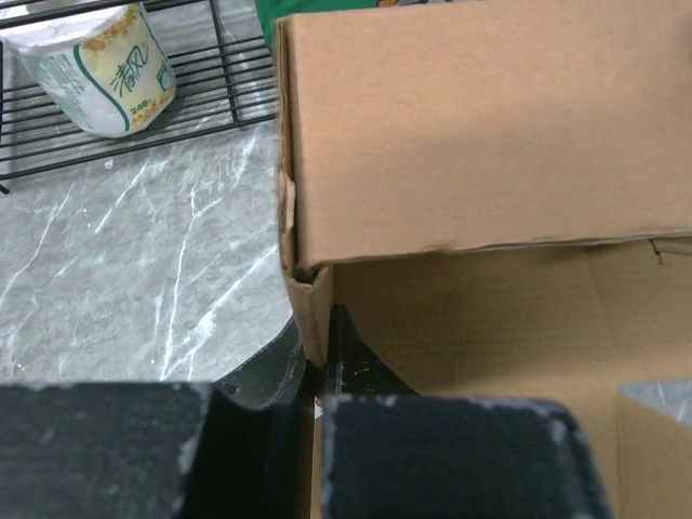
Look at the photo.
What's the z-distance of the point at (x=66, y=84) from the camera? 31.2 centimetres
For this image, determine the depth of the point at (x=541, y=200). 6.3 centimetres
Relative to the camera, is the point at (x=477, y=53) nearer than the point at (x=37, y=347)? Yes
